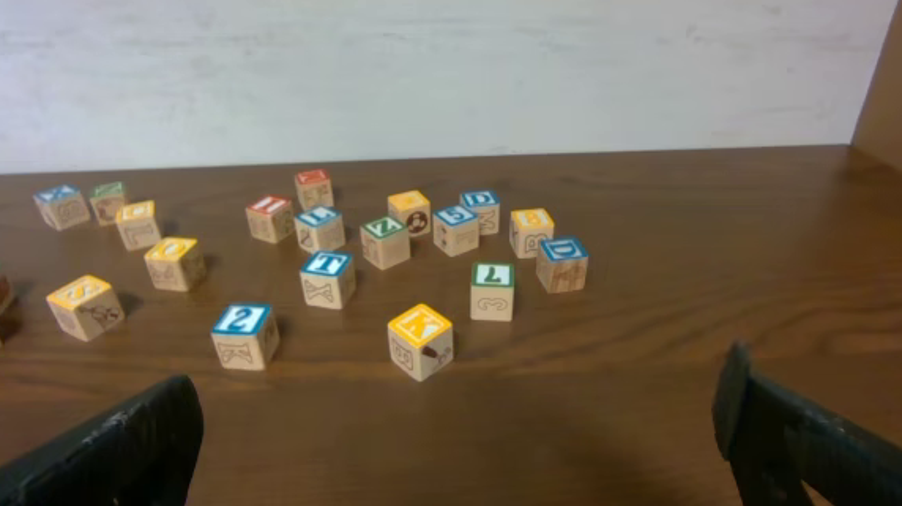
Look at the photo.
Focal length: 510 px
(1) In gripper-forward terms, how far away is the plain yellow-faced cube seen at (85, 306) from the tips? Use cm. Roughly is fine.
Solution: Roughly 22 centimetres.
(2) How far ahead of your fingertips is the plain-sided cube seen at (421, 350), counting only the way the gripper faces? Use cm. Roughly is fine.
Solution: 18 centimetres forward.
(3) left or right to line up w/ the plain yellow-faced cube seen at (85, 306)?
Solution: Should be left.
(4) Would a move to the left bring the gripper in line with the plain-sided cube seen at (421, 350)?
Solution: Yes.
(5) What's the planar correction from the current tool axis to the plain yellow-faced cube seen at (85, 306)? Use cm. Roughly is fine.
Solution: Move 25 centimetres left and 11 centimetres down.
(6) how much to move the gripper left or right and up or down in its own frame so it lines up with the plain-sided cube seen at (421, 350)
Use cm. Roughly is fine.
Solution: Move the gripper 2 centimetres left and 12 centimetres down.
